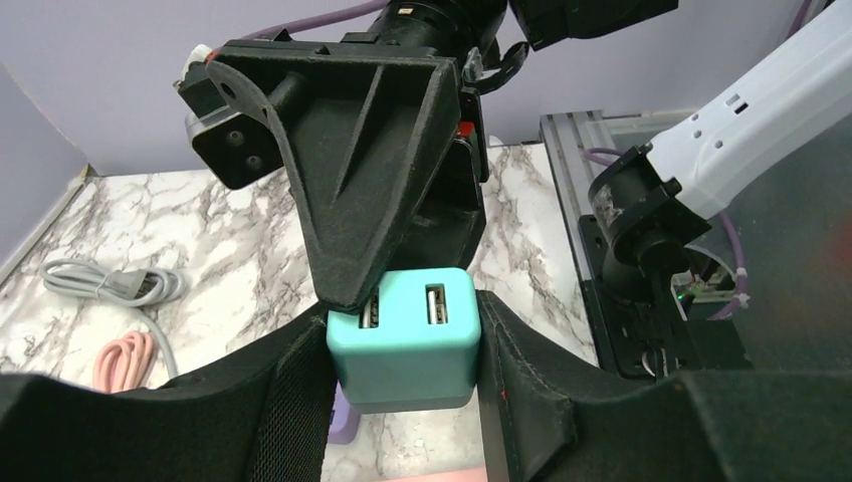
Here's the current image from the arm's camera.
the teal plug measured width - 0.038 metres.
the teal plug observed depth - 0.110 metres.
